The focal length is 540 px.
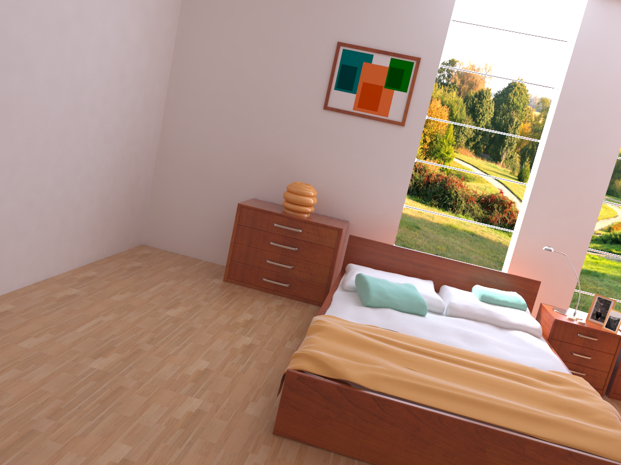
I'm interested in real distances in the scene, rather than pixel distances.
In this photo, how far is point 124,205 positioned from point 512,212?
418cm

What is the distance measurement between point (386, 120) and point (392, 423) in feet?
8.45

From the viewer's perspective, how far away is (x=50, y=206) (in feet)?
10.7

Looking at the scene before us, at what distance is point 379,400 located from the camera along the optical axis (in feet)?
7.08

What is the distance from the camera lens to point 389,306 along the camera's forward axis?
10.6 feet

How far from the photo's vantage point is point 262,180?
4.39 m

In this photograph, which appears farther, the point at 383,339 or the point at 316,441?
the point at 383,339

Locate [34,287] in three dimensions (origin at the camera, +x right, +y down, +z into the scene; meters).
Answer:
(-1.66, 0.33, 3.23)

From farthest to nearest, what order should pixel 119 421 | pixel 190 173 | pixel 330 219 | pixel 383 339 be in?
pixel 190 173
pixel 330 219
pixel 383 339
pixel 119 421

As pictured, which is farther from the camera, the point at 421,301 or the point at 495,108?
the point at 495,108

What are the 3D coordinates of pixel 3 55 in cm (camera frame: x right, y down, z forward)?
(-150, -86, 262)

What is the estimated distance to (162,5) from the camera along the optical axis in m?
4.01

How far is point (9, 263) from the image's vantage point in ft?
9.95

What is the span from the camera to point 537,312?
417cm

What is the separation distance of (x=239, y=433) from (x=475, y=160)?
4716 millimetres

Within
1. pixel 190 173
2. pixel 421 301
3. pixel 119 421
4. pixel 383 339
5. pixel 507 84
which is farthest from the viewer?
pixel 507 84

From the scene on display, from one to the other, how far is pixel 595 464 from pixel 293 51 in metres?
3.37

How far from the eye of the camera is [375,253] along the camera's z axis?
4.07m

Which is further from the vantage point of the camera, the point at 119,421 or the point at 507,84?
the point at 507,84

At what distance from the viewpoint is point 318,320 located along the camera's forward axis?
272 centimetres

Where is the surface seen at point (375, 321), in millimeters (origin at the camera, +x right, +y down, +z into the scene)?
(366, 499, 3021)

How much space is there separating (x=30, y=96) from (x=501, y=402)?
110 inches

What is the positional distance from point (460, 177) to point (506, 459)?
4410 millimetres
